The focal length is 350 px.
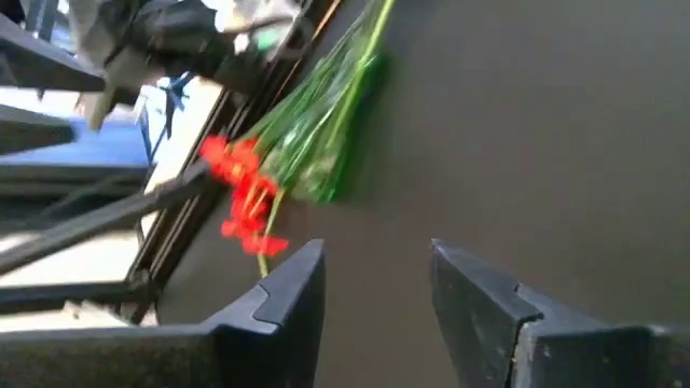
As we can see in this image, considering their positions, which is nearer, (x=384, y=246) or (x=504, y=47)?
(x=504, y=47)

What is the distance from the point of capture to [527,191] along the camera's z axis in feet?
0.641

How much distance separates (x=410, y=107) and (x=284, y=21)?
0.562ft

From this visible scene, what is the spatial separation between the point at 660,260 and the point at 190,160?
1.528 feet

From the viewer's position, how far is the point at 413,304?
0.234m

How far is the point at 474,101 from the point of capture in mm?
222

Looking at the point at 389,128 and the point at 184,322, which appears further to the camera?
the point at 184,322

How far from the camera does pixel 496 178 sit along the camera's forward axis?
208mm

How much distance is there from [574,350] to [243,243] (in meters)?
0.359

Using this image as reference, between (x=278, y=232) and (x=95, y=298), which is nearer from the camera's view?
(x=278, y=232)

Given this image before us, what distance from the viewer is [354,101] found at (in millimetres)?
278

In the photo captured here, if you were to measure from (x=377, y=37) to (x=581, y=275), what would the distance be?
217 millimetres

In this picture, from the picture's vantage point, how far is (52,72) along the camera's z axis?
189 mm

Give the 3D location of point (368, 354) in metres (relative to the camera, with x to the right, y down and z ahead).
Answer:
(0.012, 0.117, 0.253)

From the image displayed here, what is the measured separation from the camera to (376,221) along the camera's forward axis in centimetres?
26.3

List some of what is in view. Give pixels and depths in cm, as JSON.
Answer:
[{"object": "vase", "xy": [336, 127], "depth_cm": 27.9}]

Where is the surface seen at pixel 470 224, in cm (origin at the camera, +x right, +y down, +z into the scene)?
(7.3, 1.9, 21.5)

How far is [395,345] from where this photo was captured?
23.9 centimetres
